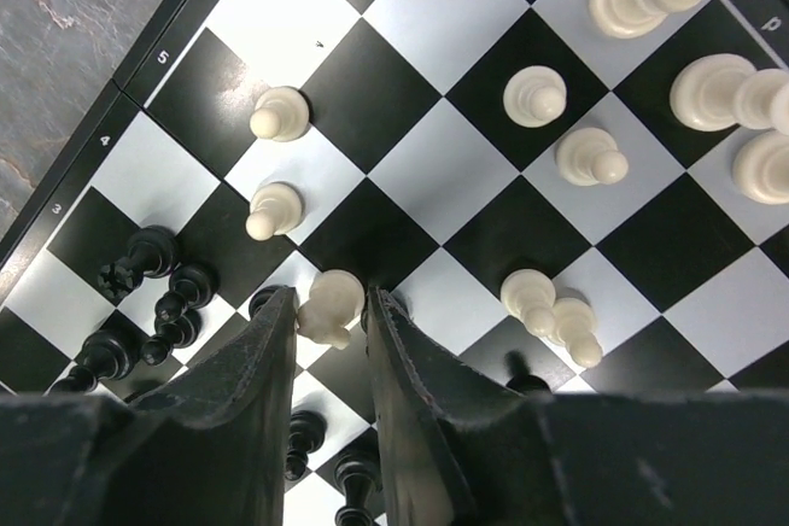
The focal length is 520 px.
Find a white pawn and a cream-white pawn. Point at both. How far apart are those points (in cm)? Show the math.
White pawn: at (590, 158), depth: about 13.6 cm
Cream-white pawn: at (278, 122), depth: about 14.5 cm
Gap across the image: about 8.4 cm
Depth gap = 14.5 - 13.6 = 0.9 cm
Straight-line distance = sqrt(gap across the image^2 + depth gap^2) = sqrt(8.4^2 + 0.9^2) = 8.4 cm
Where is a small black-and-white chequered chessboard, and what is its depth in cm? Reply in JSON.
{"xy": [398, 30], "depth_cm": 14.2}
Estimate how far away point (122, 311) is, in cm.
18.4
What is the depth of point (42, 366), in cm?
19.8
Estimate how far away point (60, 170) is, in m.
0.170
